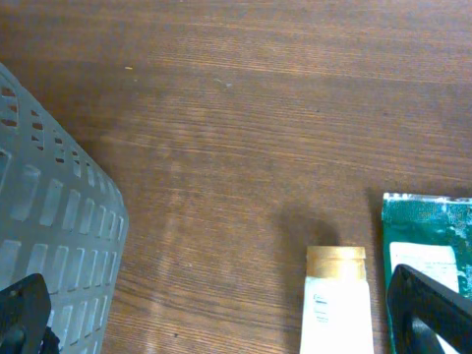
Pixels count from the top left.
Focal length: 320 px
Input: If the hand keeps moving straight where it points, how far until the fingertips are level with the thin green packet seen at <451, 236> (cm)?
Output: 15.8
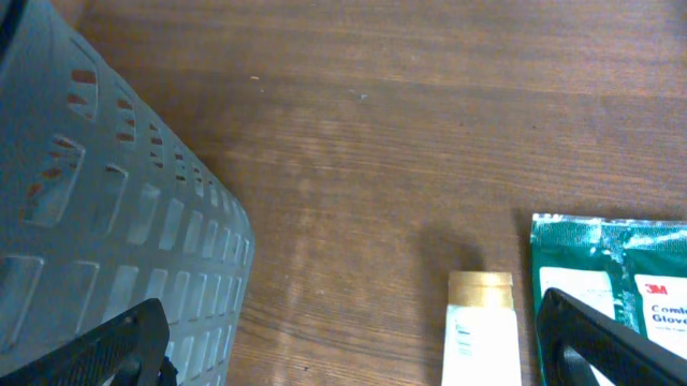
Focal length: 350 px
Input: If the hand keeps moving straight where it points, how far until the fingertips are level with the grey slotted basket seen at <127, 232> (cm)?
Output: 5.4
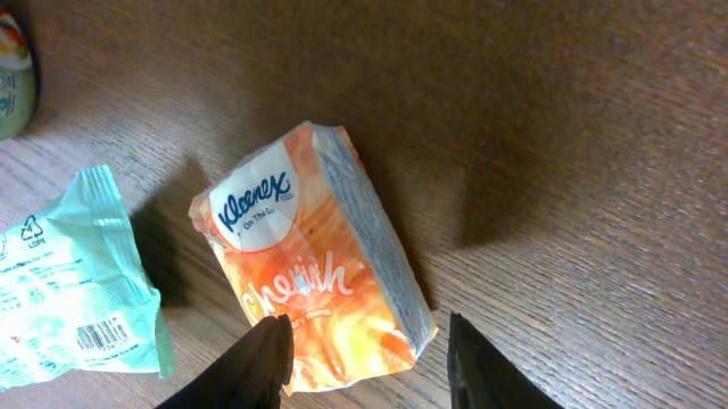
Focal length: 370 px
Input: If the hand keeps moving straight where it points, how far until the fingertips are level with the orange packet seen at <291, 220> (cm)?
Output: 1.7
